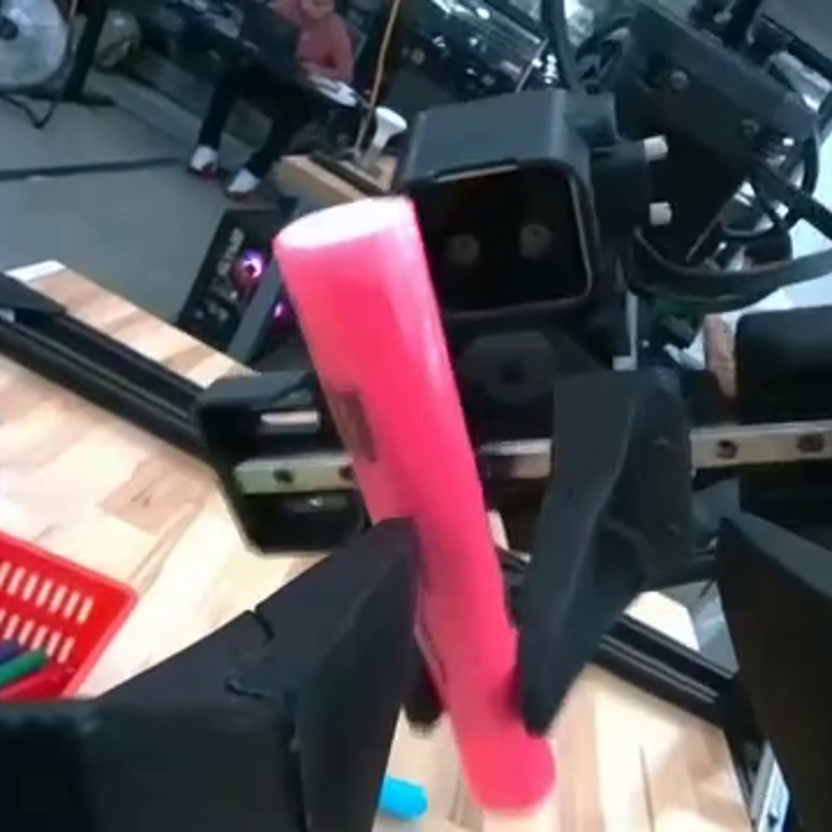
What direction, left or right, puts the gripper in line with the marker at (x=421, y=463)?
1) left
2) right
1) left

How much distance separates the camera from the marker at (x=421, y=463)?
1) 42 mm
2) 107 mm
3) 67 mm
2) 107 mm

Looking through the gripper camera, what's the vertical distance between the gripper's aim line and the marker at (x=421, y=463)? Roughly is fine.
up by 14 mm

